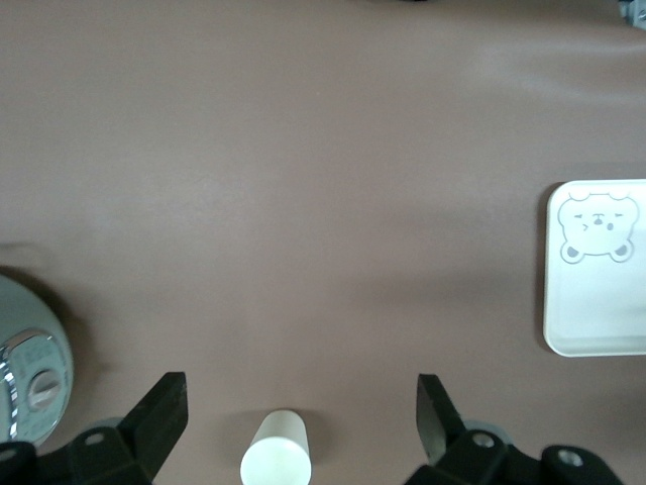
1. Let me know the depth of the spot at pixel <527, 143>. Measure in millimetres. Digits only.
480
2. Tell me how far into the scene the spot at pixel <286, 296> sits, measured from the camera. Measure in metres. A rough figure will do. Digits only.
0.49
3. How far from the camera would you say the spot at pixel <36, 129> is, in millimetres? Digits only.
471
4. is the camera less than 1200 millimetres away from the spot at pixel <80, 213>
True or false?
True
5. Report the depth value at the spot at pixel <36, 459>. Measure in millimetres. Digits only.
102
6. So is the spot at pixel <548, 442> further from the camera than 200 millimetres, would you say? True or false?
True
